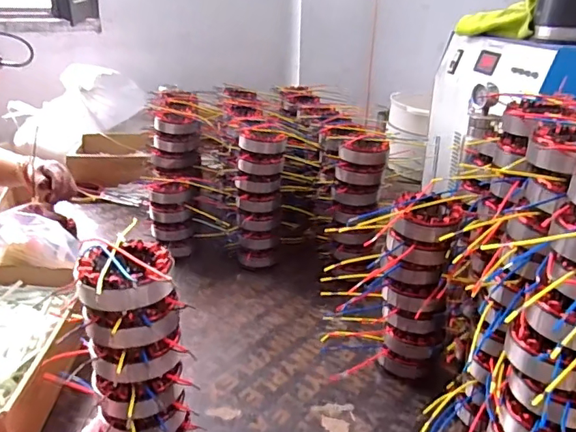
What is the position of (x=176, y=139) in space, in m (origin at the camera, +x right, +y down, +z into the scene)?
(-0.228, -0.156, 0.999)

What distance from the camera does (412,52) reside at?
165.3cm

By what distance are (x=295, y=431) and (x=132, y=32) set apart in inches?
68.28

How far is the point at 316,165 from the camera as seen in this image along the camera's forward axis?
3.138ft

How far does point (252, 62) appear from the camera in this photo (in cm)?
203.5

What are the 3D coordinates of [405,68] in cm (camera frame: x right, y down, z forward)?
(39.9, -50.2, 167.7)

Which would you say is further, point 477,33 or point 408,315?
point 477,33

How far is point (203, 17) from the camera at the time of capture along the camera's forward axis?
6.366ft

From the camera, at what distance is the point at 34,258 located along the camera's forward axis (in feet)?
2.551

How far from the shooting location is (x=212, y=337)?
0.772 metres

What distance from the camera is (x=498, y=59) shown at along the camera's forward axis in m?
0.912

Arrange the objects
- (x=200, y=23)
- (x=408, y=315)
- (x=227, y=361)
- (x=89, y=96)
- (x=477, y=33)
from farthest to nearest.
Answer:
(x=200, y=23), (x=89, y=96), (x=477, y=33), (x=227, y=361), (x=408, y=315)

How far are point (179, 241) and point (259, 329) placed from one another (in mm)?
280

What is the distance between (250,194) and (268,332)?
0.264 m

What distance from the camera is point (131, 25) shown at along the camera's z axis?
6.206ft

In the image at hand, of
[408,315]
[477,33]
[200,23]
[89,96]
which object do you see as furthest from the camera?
[200,23]

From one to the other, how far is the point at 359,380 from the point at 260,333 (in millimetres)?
178

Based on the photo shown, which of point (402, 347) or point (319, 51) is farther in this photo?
point (319, 51)

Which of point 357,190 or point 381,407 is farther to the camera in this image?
point 357,190

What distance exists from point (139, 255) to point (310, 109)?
0.653 m

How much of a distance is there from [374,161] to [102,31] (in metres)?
1.459

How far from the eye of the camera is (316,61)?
156.7 cm

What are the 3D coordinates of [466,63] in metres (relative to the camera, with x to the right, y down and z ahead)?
(0.364, -0.311, 1.010)
